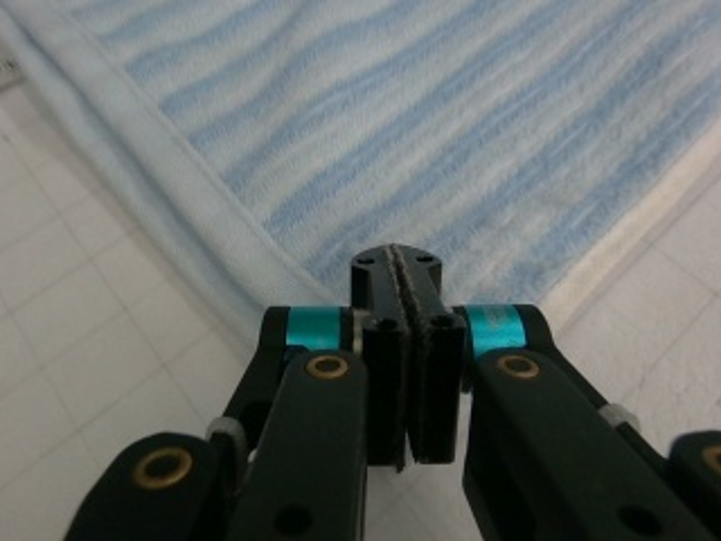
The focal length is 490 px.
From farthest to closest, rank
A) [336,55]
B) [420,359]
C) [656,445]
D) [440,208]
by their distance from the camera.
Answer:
[336,55] > [440,208] > [656,445] > [420,359]

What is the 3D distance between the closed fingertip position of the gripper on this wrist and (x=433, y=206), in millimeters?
40

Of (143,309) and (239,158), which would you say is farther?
(239,158)

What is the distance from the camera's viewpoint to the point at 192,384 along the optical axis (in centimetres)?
11.5

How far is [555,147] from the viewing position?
0.149 meters

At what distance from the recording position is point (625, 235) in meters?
0.136

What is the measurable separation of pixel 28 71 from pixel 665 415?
0.213m

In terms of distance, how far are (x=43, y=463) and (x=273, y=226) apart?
0.255 feet

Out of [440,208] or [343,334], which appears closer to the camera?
[343,334]

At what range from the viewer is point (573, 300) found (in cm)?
12.7

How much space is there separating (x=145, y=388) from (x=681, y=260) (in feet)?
0.462

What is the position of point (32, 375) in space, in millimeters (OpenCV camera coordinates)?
(-80, 26, 115)

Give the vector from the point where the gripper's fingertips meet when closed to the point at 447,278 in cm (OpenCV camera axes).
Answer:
(1.8, -0.4, 1.6)

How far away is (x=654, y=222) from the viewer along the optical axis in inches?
5.44

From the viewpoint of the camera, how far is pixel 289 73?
0.524ft

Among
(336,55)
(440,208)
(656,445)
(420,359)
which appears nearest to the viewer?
(420,359)

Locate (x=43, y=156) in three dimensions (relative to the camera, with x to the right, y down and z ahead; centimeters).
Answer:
(-9.6, -3.5, 14.4)

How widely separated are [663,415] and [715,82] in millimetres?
115

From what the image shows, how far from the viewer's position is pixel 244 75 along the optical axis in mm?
159

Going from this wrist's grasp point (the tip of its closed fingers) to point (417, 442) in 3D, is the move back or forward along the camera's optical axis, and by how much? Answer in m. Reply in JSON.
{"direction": "back", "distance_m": 0.031}

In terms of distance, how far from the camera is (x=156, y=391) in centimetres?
11.4

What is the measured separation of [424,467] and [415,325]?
0.040m

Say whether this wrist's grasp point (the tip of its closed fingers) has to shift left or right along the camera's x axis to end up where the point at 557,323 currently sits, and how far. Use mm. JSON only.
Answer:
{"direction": "right", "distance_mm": 45}

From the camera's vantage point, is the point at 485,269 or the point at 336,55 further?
the point at 336,55

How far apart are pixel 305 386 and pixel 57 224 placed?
108 mm

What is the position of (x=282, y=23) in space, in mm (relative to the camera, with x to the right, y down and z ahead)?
(-27, -87, 171)

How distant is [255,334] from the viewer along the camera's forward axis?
12.1 centimetres
